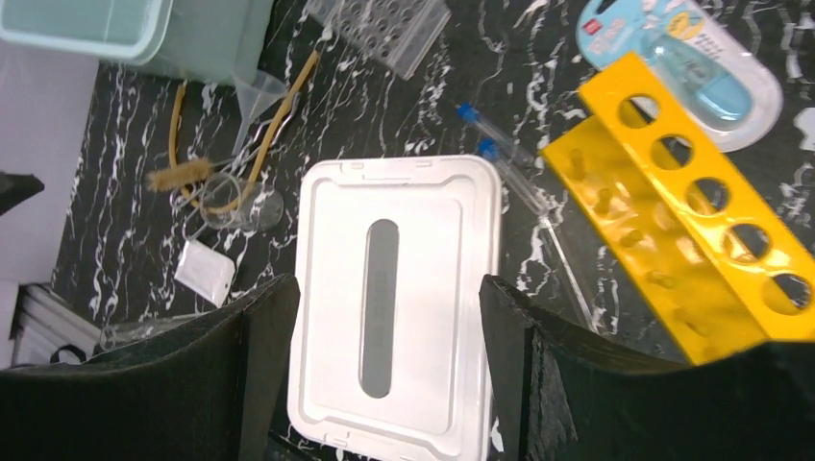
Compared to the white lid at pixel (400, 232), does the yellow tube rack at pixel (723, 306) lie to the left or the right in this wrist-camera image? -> Right
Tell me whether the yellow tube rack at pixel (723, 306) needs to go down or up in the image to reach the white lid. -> Up
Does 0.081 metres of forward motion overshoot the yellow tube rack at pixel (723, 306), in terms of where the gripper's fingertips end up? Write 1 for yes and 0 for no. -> 1
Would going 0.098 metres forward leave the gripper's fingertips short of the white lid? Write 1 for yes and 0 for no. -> 1
